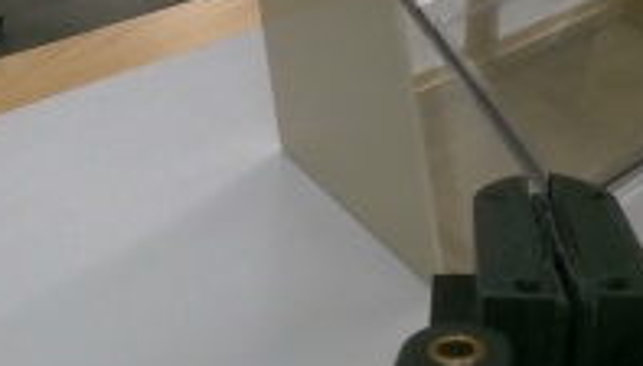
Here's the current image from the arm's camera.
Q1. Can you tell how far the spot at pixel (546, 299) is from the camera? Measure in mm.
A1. Depth: 75 millimetres.

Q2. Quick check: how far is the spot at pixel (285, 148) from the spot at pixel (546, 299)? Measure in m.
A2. I get 0.287 metres.

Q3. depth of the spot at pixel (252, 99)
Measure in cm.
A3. About 40.3 centimetres.

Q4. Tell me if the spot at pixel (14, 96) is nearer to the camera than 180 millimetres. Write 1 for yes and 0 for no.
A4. 0

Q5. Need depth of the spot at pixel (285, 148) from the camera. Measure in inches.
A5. 14.1 inches or so.

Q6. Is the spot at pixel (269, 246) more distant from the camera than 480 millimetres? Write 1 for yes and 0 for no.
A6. 0

